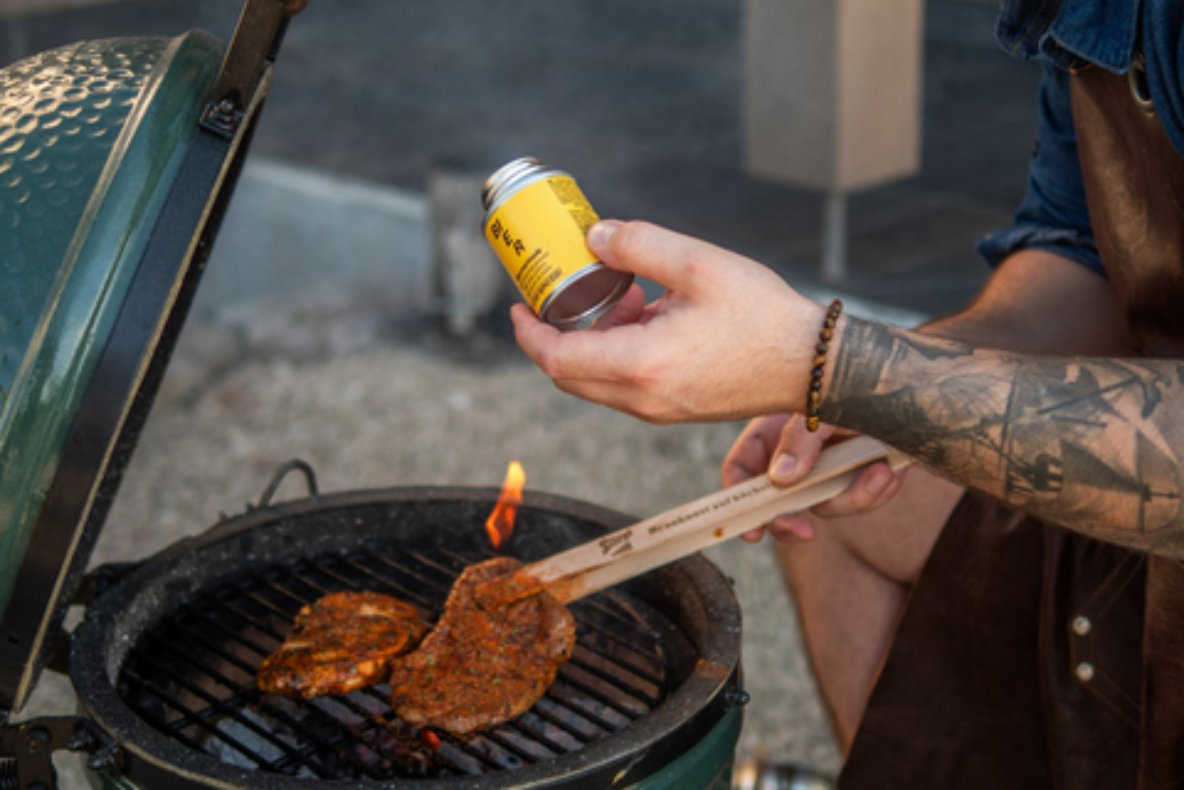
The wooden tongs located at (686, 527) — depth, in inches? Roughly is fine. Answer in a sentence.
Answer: From the viewpoint of this photo, the wooden tongs located at (686, 527) is 42 in away.
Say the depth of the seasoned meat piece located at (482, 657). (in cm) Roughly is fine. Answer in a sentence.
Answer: From the viewpoint of this photo, the seasoned meat piece located at (482, 657) is 106 cm away.
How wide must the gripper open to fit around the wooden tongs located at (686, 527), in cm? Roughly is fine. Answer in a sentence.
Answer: The wooden tongs located at (686, 527) has a width of 3 cm.
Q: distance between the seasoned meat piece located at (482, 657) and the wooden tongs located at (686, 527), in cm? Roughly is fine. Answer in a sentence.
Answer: The seasoned meat piece located at (482, 657) and the wooden tongs located at (686, 527) are 14 cm apart.
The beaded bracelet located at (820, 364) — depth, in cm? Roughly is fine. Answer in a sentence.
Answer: The estimated depth of the beaded bracelet located at (820, 364) from the camera is 98 cm.
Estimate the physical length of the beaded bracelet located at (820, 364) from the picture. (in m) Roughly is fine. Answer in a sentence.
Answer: End to end, the beaded bracelet located at (820, 364) spans about 0.07 m.
